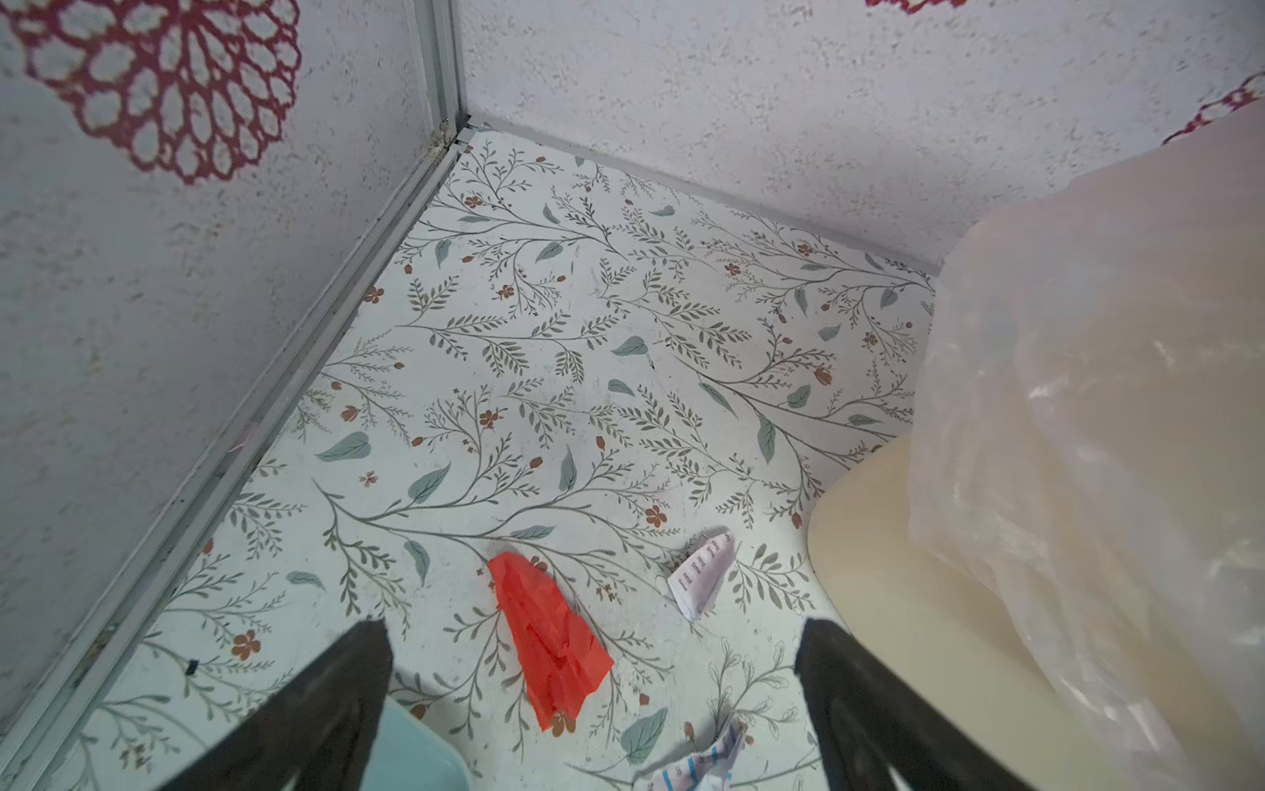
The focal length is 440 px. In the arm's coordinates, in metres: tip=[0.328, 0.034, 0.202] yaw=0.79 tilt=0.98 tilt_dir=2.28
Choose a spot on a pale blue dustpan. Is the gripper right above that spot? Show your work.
Pale blue dustpan: pixel (415, 762)
Where the gripper would land: (550, 655)
Gap right in the image ≈ -0.069 m
Gap up in the image ≈ -0.047 m
Image right, in the arm's axes = (cos(yaw), sin(yaw)) = (cos(0.79), sin(0.79)) = (0.704, 0.710)
Image up, in the arm's axes = (-sin(yaw), cos(yaw)) = (-0.710, 0.704)
Move = gap right × image right + gap up × image up = -0.069 × (0.704, 0.710) + (-0.047) × (-0.710, 0.704) = (-0.015, -0.082) m
Goal = tip + move = (0.328, 0.034) + (-0.015, -0.082) = (0.313, -0.048) m
Distance to move = √((-0.015)² + (-0.082)²) = 0.083 m
Lined up (within 0.02 m)? 0.083 ≥ 0.02, so no
